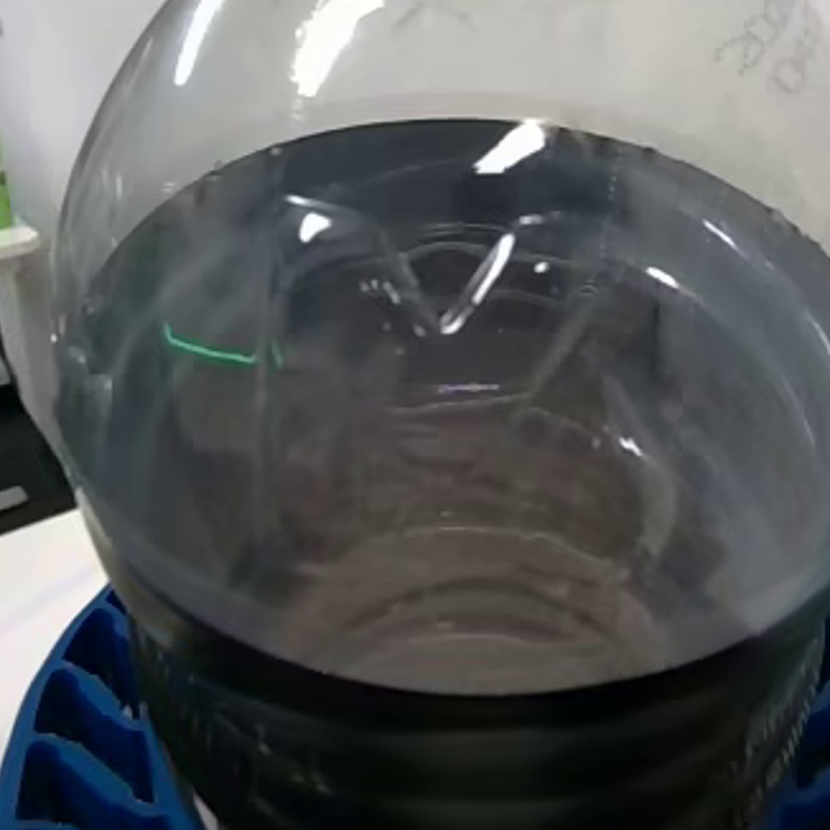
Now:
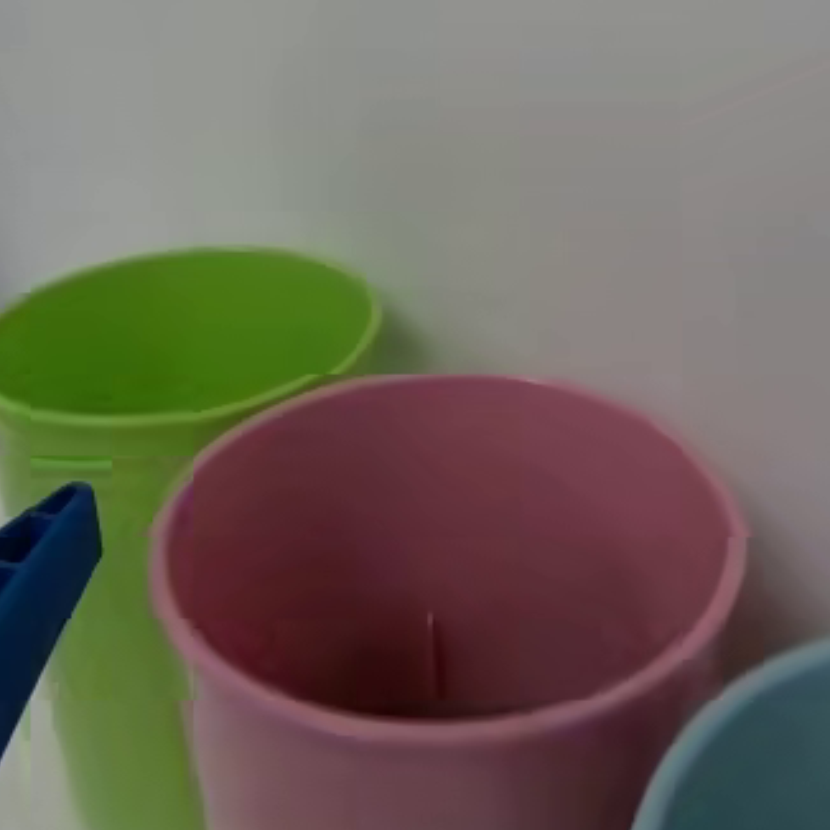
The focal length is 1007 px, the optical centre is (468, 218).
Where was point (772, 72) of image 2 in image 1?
out of view
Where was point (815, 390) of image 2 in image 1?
out of view
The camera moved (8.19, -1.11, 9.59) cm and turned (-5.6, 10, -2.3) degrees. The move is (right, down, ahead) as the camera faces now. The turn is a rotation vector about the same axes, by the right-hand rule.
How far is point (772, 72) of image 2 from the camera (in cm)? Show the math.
Same point in image 1: out of view, so can't triangulate
Depth ≈ 29.1 cm
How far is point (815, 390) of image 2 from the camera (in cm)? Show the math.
Same point in image 1: out of view, so can't triangulate
Depth ≈ 30.5 cm
